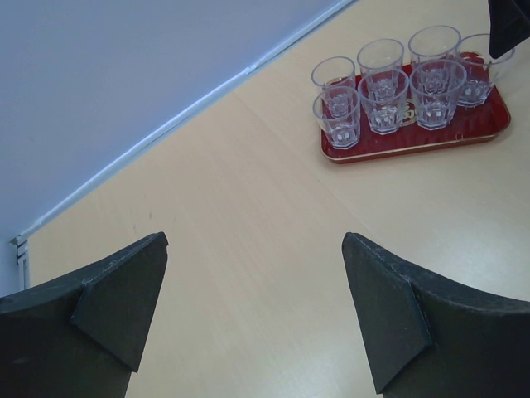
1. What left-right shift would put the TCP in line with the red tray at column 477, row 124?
Looks like 284 mm to the right.
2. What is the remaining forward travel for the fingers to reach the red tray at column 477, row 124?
Approx. 264 mm.
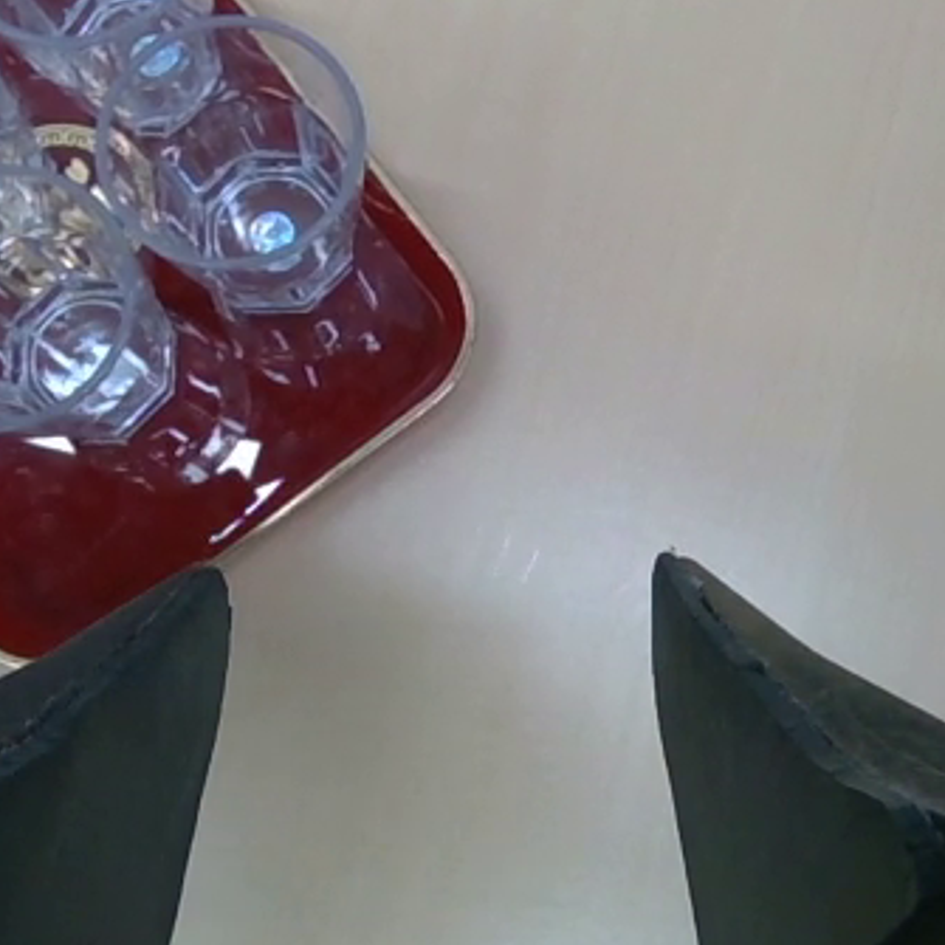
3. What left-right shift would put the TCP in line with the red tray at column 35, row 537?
Looks like 118 mm to the left.
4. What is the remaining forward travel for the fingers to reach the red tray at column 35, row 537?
Approx. 101 mm.
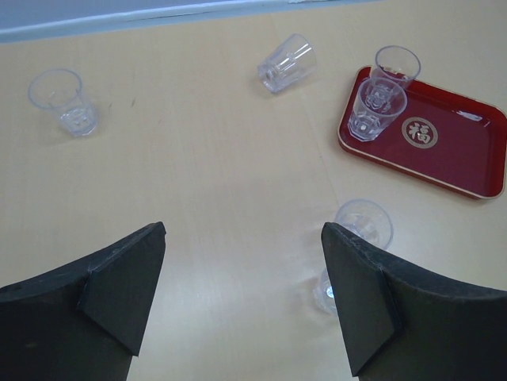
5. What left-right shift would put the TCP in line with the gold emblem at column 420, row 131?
Looks like 257 mm to the right.
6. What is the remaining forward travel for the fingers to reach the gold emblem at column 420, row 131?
Approx. 287 mm.
